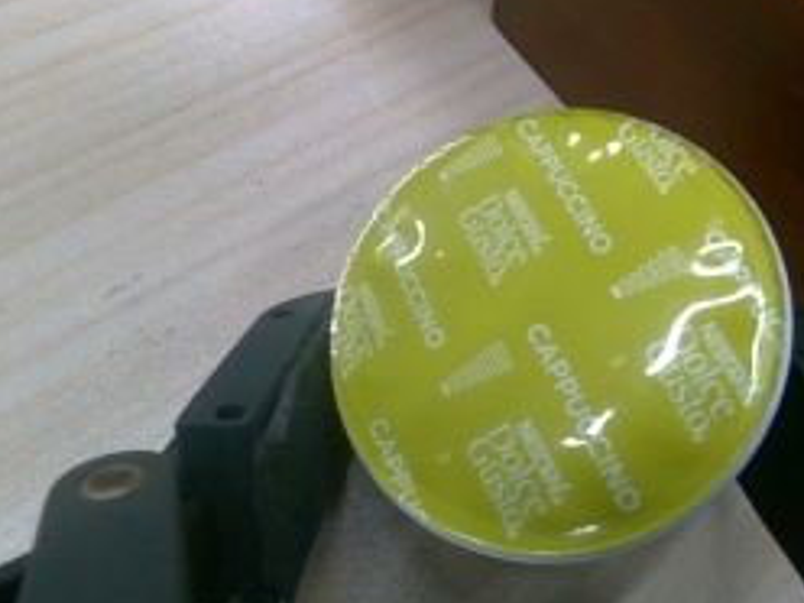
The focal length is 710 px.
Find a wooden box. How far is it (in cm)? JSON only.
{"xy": [685, 21], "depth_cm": 10.0}
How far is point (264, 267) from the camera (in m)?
0.12
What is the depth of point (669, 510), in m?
0.06
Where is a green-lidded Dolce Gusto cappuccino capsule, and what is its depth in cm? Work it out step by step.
Location: (562, 338)
Endpoints: (332, 335), (789, 335)
Size in the image = 789 - 332 = 457 px
True size ~ 4.6 cm
Depth = focal length * true size / size in the image = 710 * 4.6 / 457 = 7.1 cm
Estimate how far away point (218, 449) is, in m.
0.07
